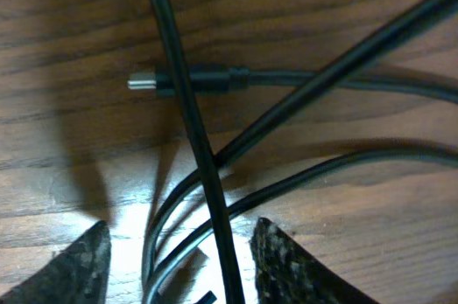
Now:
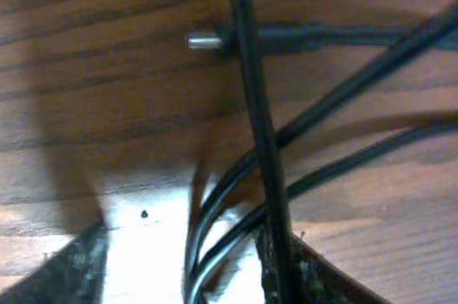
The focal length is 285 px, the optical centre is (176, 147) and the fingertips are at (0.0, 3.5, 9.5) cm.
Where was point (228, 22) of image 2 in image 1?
[166, 63]
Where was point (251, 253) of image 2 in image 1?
[204, 265]
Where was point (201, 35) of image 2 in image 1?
[141, 76]
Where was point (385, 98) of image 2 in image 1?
[316, 127]
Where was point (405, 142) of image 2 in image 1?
[338, 167]
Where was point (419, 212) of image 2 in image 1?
[358, 229]
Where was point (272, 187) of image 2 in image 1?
[214, 202]
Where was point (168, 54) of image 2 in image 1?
[117, 90]
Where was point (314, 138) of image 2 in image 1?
[255, 162]
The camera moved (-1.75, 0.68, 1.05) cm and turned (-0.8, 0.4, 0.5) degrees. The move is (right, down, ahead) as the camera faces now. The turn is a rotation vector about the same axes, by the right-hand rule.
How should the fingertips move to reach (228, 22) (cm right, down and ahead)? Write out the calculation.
Same point in image 1: (166, 63)
Lens distortion: small
With the camera's turn undone = (166, 63) rotated by (0.8, -0.4, -0.5) degrees = (163, 59)
Parallax in x = 163 - 228 = -65 px
Pixels from centre = 163 - 176 = -13 px
Depth = (focal length * move right - pixels from centre * move ahead) / parallax = (285 * (-1.75) - (-13) * 1.05) / (-65) = (-498.75 - (-13.65)) / (-65) = -485.1 / (-65) = 7.5 cm
Right of the camera = (x - centre x) * depth / focal length = (228 - 176) * 7.5 / 285 = 1.4 cm
Down from the camera = (y - centre y) * depth / focal length = (22 - 147) * 7.5 / 285 = -3.3 cm
From the fingertips = (right, down, depth) - fingertips = (1.4, -3.3, 7.5) - (0.0, 3.5, 9.5) = (1.4, -6.8, -2.0) cm
If I closed now, would that point be between the fingertips? no
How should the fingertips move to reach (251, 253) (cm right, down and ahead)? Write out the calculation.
Same point in image 1: (204, 265)
Lens distortion: small
With the camera's turn undone = (204, 265) rotated by (0.8, -0.4, -0.5) degrees = (203, 260)
Parallax in x = 203 - 251 = -48 px
Pixels from centre = 203 - 176 = 27 px
Depth = (focal length * move right - pixels from centre * move ahead) / parallax = (285 * (-1.75) - 27 * 1.05) / (-48) = (-498.75 - 28.35) / (-48) = -527.1 / (-48) = 11.0 cm
Right of the camera = (x - centre x) * depth / focal length = (251 - 176) * 11.0 / 285 = 2.9 cm
Down from the camera = (y - centre y) * depth / focal length = (253 - 147) * 11.0 / 285 = 4.1 cm
From the fingertips = (right, down, depth) - fingertips = (2.9, 4.1, 11.0) - (0.0, 3.5, 9.5) = (2.9, 0.6, 1.5) cm
If I closed now, would that point be between the fingertips? maybe
